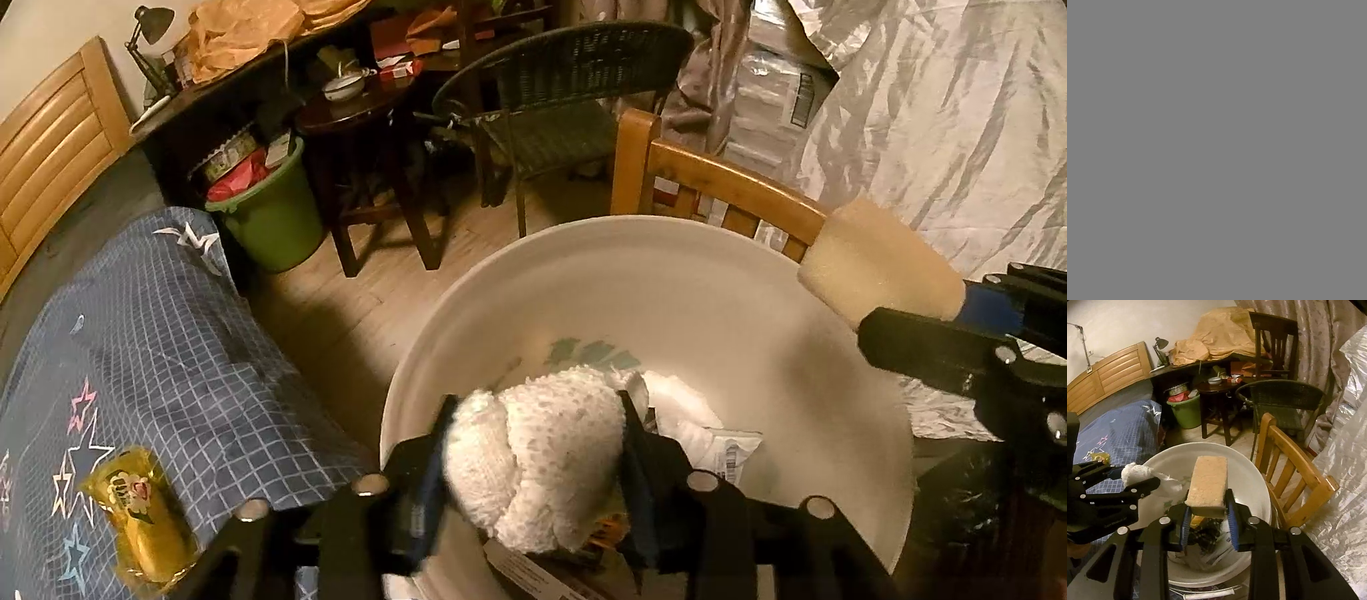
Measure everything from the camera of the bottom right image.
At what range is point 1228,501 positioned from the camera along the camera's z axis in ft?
0.32

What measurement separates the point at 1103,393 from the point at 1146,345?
831 mm

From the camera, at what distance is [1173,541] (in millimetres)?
62

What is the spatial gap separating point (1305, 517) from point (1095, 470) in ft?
1.26

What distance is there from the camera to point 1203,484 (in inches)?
4.47

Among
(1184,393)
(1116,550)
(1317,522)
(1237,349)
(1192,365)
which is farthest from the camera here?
(1184,393)

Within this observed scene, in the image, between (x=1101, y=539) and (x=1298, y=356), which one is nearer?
(x=1101, y=539)

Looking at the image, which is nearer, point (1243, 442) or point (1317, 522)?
point (1317, 522)

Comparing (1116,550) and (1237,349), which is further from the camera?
(1237,349)

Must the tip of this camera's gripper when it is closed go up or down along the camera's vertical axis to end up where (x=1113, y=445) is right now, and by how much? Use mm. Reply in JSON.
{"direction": "up", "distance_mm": 63}

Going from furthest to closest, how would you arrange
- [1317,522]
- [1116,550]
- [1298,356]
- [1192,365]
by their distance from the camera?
[1192,365], [1298,356], [1317,522], [1116,550]

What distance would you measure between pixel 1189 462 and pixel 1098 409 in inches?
54.84

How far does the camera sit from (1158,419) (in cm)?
71.5

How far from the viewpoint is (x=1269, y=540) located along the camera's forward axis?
0.06 meters

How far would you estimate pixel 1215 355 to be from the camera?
3.440ft

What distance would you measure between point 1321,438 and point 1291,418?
0.28 meters

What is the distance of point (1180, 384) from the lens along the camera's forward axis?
1.19 m

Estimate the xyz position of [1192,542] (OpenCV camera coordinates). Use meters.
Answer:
(-0.051, 0.200, 0.257)

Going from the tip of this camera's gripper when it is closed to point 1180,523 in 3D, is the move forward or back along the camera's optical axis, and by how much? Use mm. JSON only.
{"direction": "back", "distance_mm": 51}

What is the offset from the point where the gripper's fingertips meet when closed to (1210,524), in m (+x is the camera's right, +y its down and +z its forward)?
(-0.007, 0.119, 0.152)

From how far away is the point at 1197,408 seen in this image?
1231mm

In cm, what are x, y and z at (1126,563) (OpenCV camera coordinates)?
(-4.3, 5.5, 4.1)

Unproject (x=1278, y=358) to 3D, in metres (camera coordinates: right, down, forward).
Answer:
(0.453, -0.672, 0.813)

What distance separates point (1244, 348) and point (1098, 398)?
71.49 inches

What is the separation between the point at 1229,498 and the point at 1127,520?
97 mm

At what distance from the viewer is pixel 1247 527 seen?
0.07 meters

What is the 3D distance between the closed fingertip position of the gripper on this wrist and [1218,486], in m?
0.02
